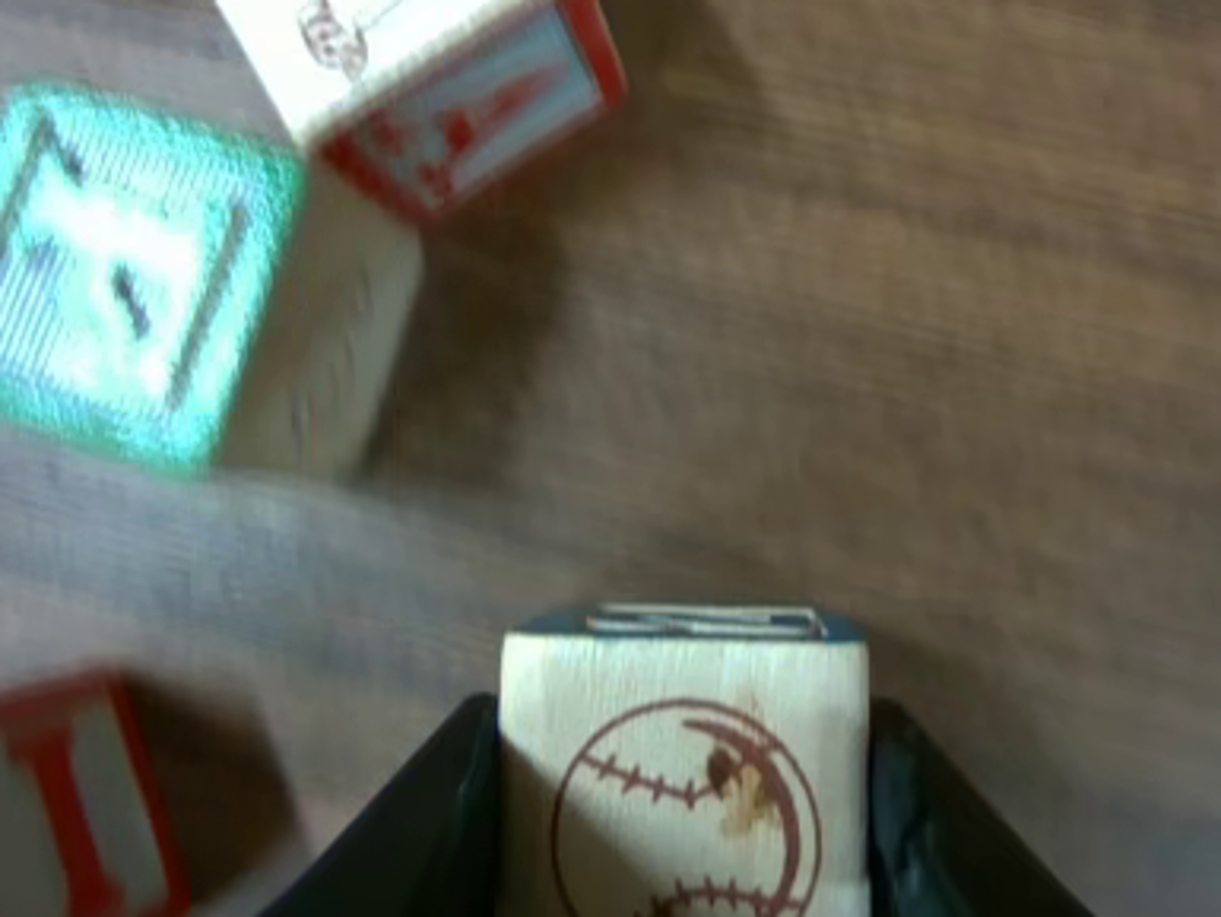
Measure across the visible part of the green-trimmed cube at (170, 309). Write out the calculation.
Physical size ~ 2.9 cm
Edges: (123, 455), (227, 135)
Apparent size = sqrt((227 - 123)**2 + (455 - 135)**2) = 336 px
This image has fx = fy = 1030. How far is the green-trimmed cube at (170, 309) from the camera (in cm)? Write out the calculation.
Depth = focal length * physical size / apparent size = 1030 * 2.9 / 336 = 8.9 cm
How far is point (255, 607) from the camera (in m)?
0.115
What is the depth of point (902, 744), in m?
0.081
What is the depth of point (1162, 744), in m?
0.106
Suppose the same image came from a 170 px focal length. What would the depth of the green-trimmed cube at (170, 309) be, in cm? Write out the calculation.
Depth = focal length * physical size / apparent size = 170 * 2.9 / 336 = 1.5 cm
